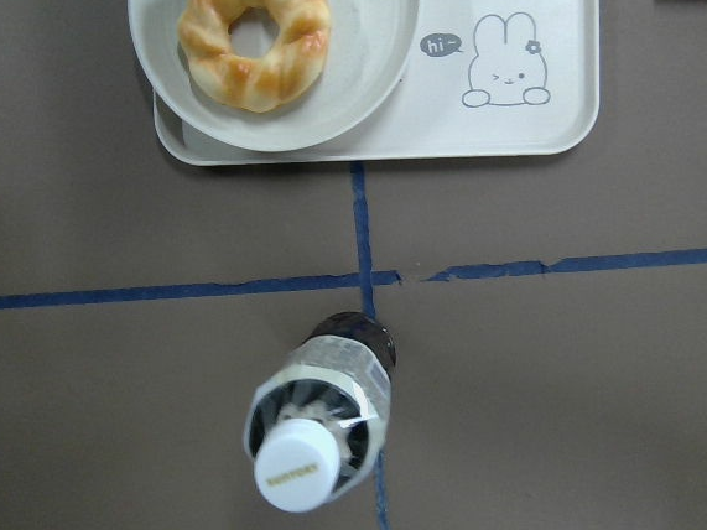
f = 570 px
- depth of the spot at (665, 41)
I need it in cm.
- It's 38.7 cm away.
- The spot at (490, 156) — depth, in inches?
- Close to 15.8 in.
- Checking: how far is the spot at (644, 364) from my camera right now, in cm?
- It's 39.9 cm away.
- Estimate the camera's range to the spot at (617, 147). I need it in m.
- The spot at (617, 147) sits about 0.393 m away.
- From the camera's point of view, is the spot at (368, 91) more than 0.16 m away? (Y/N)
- Y
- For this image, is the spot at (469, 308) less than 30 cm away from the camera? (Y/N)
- N
